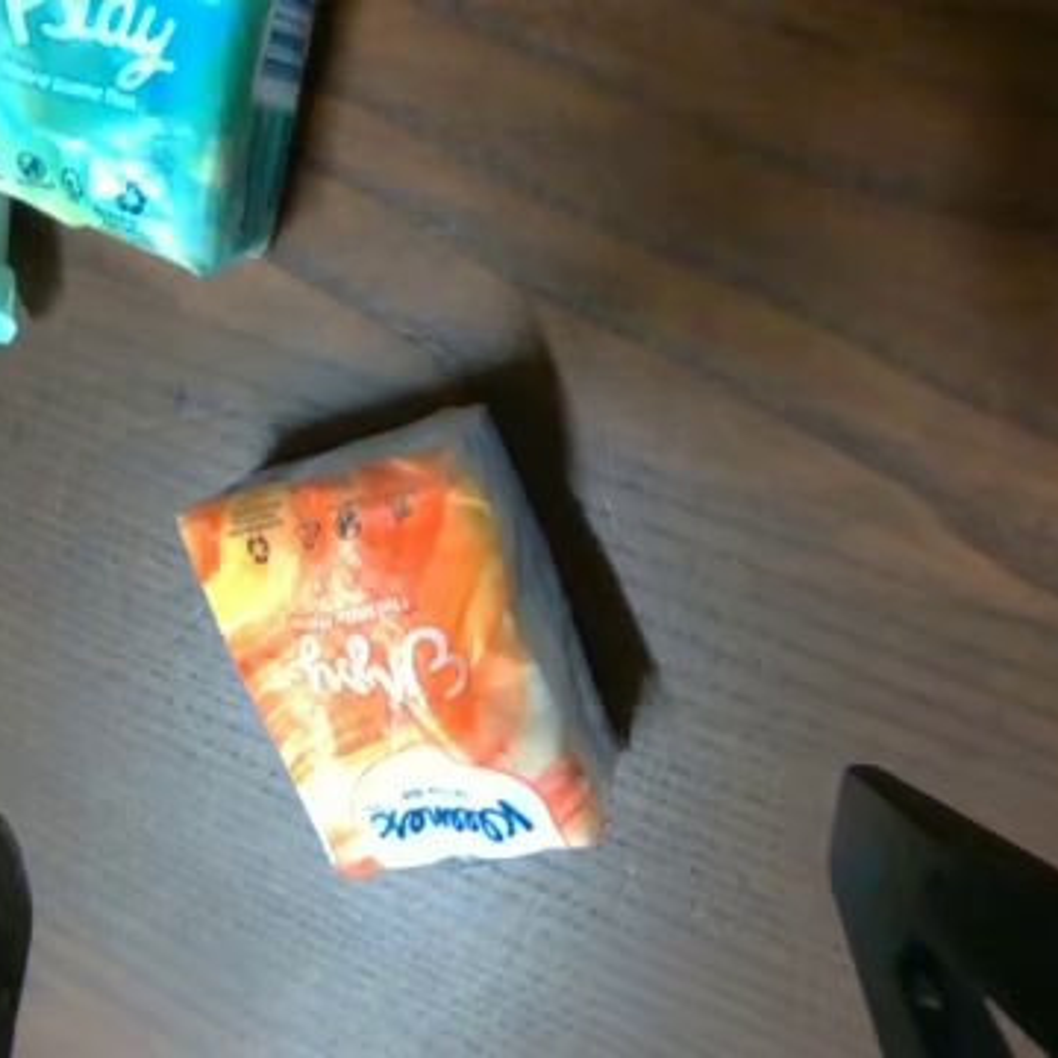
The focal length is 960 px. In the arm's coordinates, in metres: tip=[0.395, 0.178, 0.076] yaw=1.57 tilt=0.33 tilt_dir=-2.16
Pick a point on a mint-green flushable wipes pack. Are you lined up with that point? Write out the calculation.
Mint-green flushable wipes pack: pixel (119, 107)
Going straight down, the gripper lands at: (502, 662)
Error right in the picture: about -0.056 m
Error up in the picture: about 0.081 m
Picture right, in the arm's axes = (cos(yaw), sin(yaw)) = (cos(1.57), sin(1.57)) = (0.001, 1.000)
Picture up, in the arm's axes = (-sin(yaw), cos(yaw)) = (-1.000, 0.001)
Move = error right * picture right + error up * picture up = -0.056 * (0.001, 1.000) + 0.081 * (-1.000, 0.001) = (-0.081, -0.056) m
Target = tip + move = (0.395, 0.178) + (-0.081, -0.056) = (0.314, 0.122) m
Distance to move = sqrt((-0.081)^2 + (-0.056)^2) = 0.098 m
Lined up (within 0.02 m)? 0.098 >= 0.02, so no
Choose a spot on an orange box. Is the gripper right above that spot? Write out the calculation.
Orange box: pixel (380, 577)
Going straight down, the gripper lands at: (502, 662)
Error right in the picture: about -0.018 m
Error up in the picture: about 0.013 m
Picture right, in the arm's axes = (cos(yaw), sin(yaw)) = (cos(1.57), sin(1.57)) = (0.001, 1.000)
Picture up, in the arm's axes = (-sin(yaw), cos(yaw)) = (-1.000, 0.001)
Move = error right * picture right + error up * picture up = -0.018 * (0.001, 1.000) + 0.013 * (-1.000, 0.001) = (-0.013, -0.018) m
Target = tip + move = (0.395, 0.178) + (-0.013, -0.018) = (0.382, 0.160) m
Distance to move = sqrt((-0.013)^2 + (-0.018)^2) = 0.022 m
Lined up (within 0.02 m)? 0.022 >= 0.02, so no
